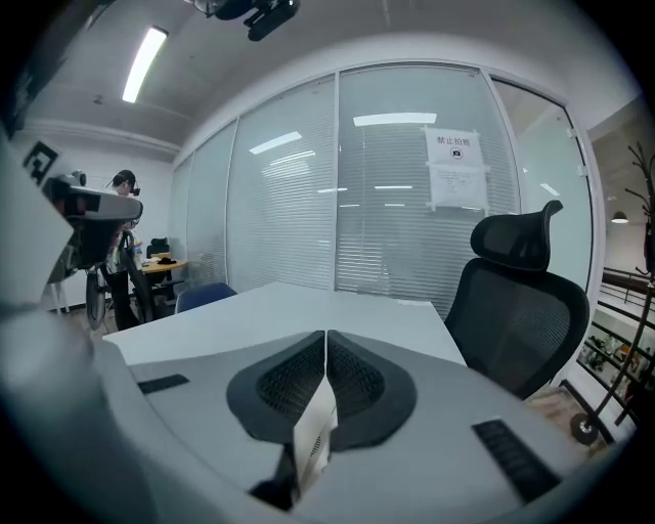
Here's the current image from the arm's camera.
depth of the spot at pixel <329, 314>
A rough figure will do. The depth is 61 cm.
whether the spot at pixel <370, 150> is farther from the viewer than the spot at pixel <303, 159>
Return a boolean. False
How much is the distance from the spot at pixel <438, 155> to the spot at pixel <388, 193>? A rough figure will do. They're about 35 cm apart.
